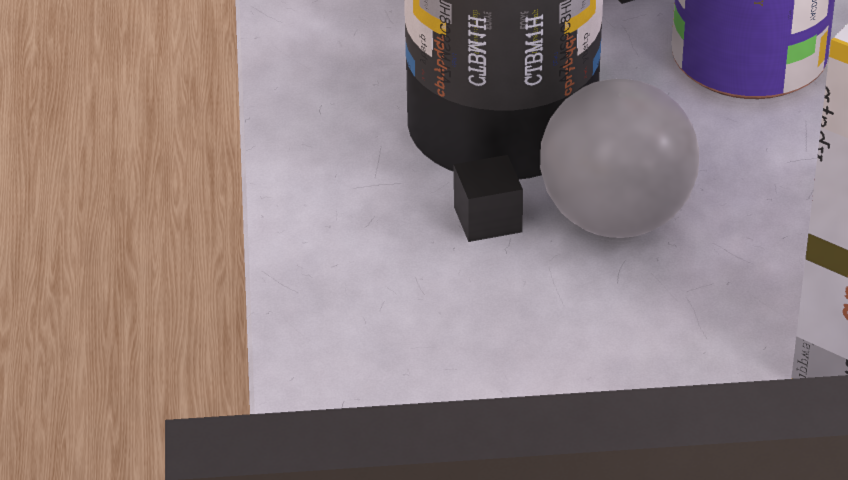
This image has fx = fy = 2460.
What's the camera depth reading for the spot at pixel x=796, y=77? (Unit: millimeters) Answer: 1138 mm
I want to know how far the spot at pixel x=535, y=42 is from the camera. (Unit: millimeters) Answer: 1056 mm
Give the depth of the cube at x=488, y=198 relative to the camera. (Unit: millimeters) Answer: 1059 mm
